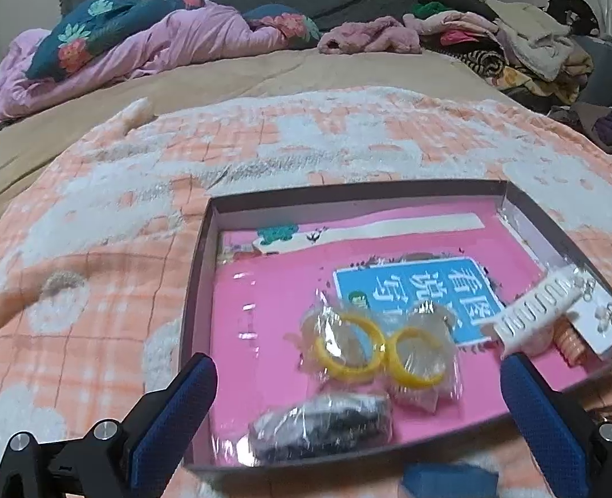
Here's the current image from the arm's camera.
what is distance of the orange-and-white blanket seen at (x=89, y=263) to the camera
Give it in meters. Answer in JSON.
=> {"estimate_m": 0.271}
Please determine how far apart the spot at (x=493, y=148) and the orange-and-white blanket seen at (x=89, y=263) are. Give it in meters. Answer in JSON.
=> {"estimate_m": 0.560}
camera to the spot at (x=348, y=231) distance pls
Give it in meters. Answer in JSON.
=> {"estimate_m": 0.315}
I'd like to know how much farther the spot at (x=493, y=148) is than the spot at (x=239, y=288) from where the camera is. Give it in meters. Answer in JSON.
=> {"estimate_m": 0.220}
The spot at (x=386, y=40) and the spot at (x=476, y=92): which of them is farther from the lens? Answer in JSON.
=> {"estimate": "spot at (x=386, y=40)"}
How far does the camera sit from the spot at (x=564, y=97), in meters? Answer in JSON.
=> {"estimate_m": 1.297}
